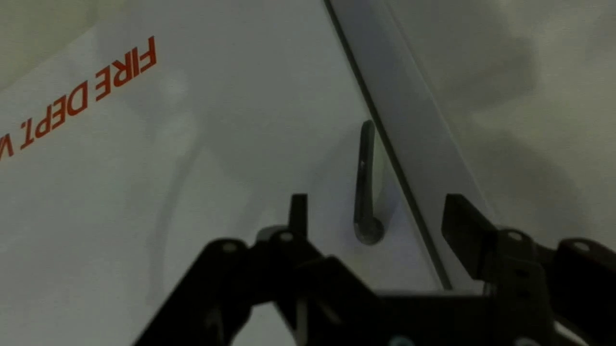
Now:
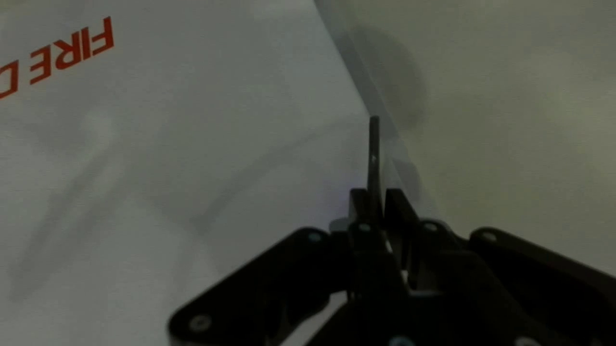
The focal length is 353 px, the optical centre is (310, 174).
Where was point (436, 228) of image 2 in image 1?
on the gripper
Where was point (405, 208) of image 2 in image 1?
on the gripper
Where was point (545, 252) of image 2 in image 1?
on the gripper
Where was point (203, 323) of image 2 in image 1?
on the gripper
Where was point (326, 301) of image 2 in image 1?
on the gripper
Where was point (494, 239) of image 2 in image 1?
on the gripper
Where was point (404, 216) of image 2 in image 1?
on the gripper
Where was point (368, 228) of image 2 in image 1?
on the gripper
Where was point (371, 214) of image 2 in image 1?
on the gripper
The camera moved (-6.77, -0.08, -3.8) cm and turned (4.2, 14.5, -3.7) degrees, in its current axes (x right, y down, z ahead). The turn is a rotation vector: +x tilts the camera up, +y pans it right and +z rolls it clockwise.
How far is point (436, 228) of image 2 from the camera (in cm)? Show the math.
Same point in image 1: it moves with the camera, so can't triangulate
Estimated depth ≈ 12.7 cm
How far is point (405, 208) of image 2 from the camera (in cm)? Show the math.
Same point in image 1: it moves with the camera, so can't triangulate
Estimated depth ≈ 14.5 cm
